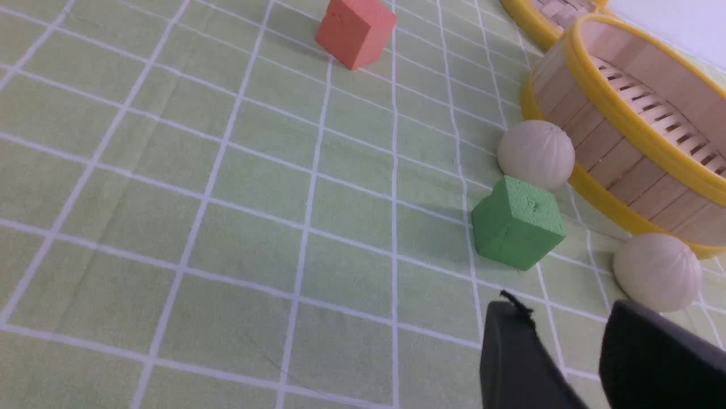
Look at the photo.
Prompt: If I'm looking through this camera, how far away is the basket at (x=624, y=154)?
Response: 353 millimetres

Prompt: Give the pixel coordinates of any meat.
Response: not found

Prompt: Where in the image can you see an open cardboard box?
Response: not in the image

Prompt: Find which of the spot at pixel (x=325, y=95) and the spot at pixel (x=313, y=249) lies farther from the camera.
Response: the spot at pixel (x=325, y=95)

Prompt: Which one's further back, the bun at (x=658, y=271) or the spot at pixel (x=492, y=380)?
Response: the bun at (x=658, y=271)

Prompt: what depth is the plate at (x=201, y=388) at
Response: can't see any plate

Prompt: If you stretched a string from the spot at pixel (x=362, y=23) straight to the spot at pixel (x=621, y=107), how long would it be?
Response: 183 millimetres

